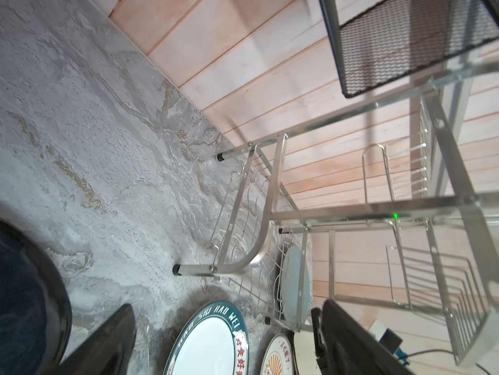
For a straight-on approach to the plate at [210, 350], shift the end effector 1.1 inches to the left and 11.7 inches down.
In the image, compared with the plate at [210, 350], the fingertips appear higher.
